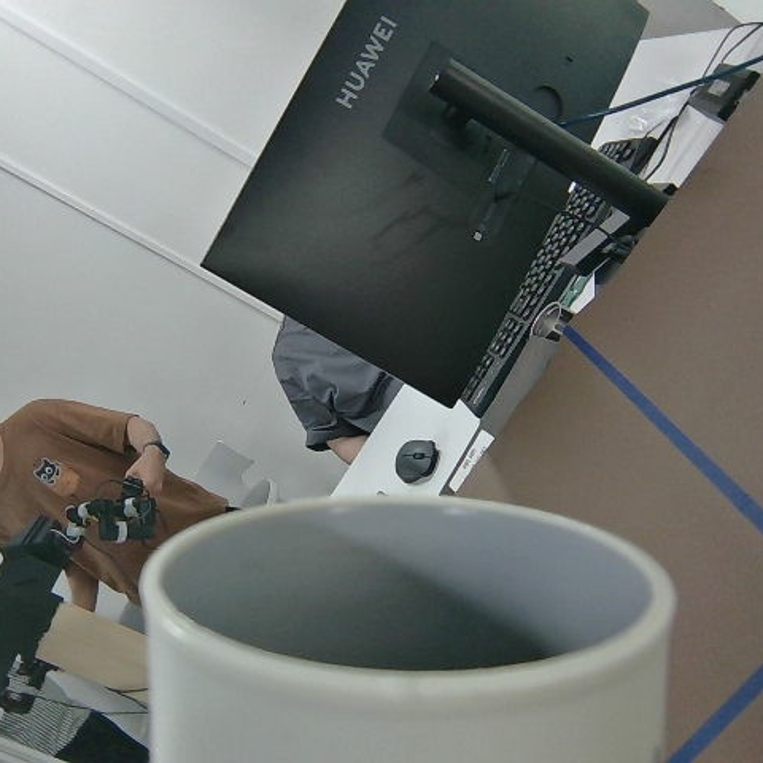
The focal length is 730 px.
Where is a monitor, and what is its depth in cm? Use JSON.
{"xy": [366, 226], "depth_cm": 76.6}
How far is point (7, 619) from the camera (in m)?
1.57
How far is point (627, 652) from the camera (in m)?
0.10
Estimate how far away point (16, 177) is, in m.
2.49
